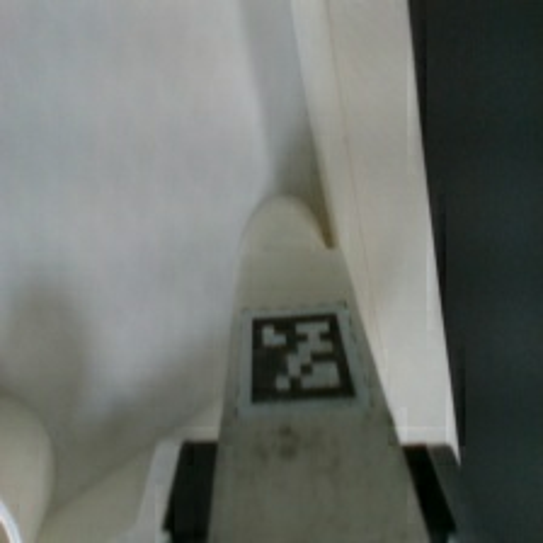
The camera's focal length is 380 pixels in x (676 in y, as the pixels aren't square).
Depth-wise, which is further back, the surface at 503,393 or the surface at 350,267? The surface at 503,393.
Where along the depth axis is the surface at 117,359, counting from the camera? 14.6 cm.
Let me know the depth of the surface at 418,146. 11.2 cm.
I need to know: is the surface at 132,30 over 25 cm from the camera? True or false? False.
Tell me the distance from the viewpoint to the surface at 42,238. 13.4 cm.
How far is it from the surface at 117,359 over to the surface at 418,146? 11.5 cm.
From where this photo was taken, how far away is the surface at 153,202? 13.5 cm.
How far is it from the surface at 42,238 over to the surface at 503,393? 18.9 cm.
